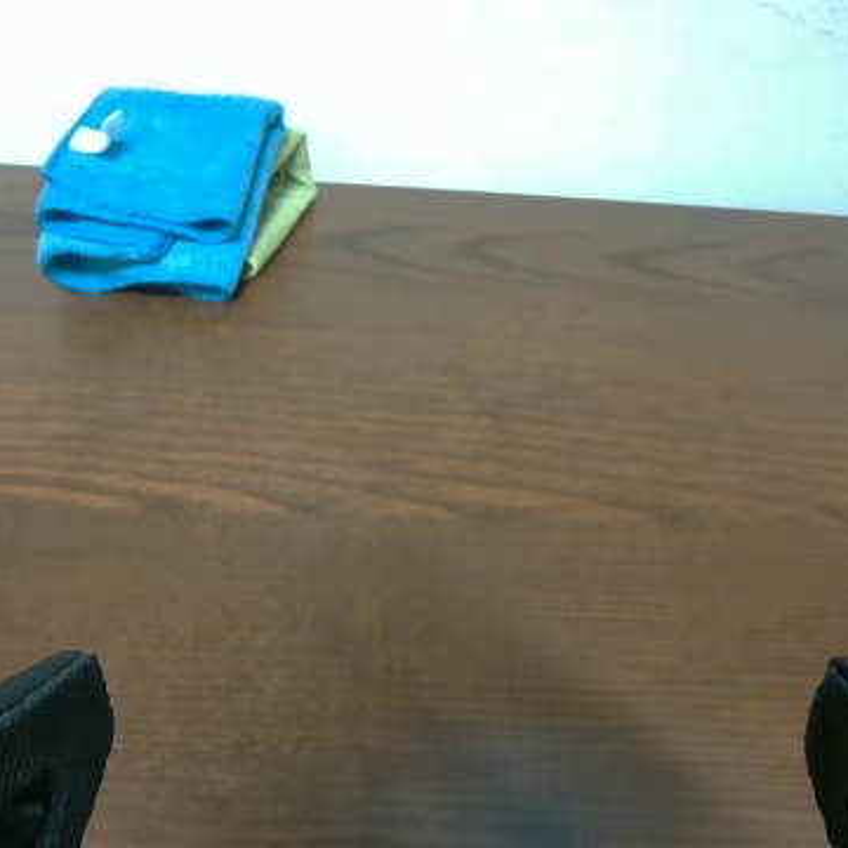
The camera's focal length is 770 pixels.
> check: width of the cloth at x=151, y=213 < 9 cm? Return JSON.
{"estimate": false}
> Please report the distance between the lens and the cloth at x=151, y=213. Give it in centimetres. Return JSON.
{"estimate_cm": 43.2}
